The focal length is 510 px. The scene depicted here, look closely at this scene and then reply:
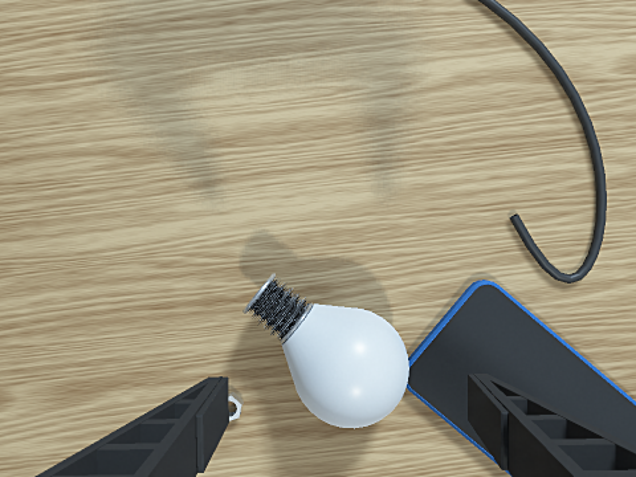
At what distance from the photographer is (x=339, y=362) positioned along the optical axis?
0.231m

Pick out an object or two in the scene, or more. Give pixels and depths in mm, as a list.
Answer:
- phone [528, 365]: 280 mm
- nut [239, 406]: 282 mm
- bulb [335, 357]: 233 mm

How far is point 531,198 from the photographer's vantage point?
0.286 meters

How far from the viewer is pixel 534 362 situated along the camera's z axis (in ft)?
0.917

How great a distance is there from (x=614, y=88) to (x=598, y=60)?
0.018 metres

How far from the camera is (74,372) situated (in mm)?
289

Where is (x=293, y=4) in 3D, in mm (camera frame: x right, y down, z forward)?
(-13, -129, 284)

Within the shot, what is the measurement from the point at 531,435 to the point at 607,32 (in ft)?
0.843

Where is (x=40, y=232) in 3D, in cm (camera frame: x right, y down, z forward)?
(-15.4, -0.3, 28.7)

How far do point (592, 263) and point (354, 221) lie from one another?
13.4 cm

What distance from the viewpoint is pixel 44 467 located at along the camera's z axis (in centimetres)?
29.0

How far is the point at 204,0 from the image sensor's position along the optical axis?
28.4 centimetres

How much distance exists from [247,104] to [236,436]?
0.186 meters

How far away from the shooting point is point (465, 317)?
0.279m

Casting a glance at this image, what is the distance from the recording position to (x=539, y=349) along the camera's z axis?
0.279 m
